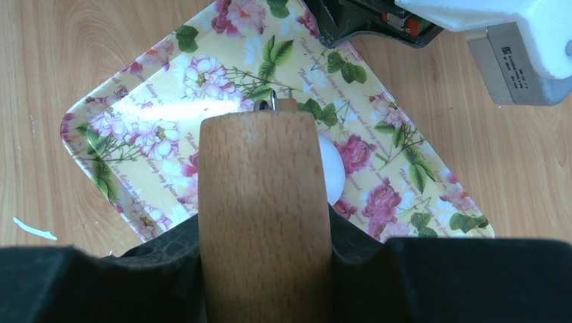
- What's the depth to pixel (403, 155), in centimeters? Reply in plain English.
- Measured from the camera, pixel (403, 155) is 27.0 centimeters away.
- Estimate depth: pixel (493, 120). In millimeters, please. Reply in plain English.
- The depth of pixel (493, 120) is 284 millimeters.
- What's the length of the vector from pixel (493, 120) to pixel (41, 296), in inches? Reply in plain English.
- The real-world distance between pixel (493, 120) and pixel (41, 296) is approximately 13.1 inches.
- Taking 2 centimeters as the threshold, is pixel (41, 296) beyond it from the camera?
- yes
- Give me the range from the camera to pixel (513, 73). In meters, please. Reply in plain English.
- The range from the camera to pixel (513, 73) is 0.119 meters.
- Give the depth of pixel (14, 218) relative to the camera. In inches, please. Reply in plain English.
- Seen from the camera, pixel (14, 218) lies at a depth of 9.3 inches.
